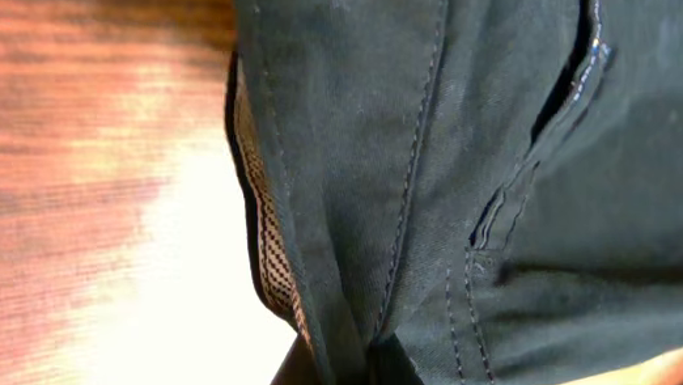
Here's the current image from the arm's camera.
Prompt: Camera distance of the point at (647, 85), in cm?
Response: about 22.6 centimetres

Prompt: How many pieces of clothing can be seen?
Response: There is one piece of clothing in view.

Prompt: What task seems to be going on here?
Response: The gripper seems to be handling a dark garment on a wooden surface, perhaps to fold or move it.

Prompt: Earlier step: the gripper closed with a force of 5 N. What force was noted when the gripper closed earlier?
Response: 5 N

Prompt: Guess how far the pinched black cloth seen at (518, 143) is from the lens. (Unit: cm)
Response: about 20.1 centimetres

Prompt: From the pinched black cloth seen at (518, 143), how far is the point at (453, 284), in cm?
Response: about 7.8 centimetres

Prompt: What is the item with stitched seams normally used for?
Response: It looks like a garment, which is normally used for wearing.

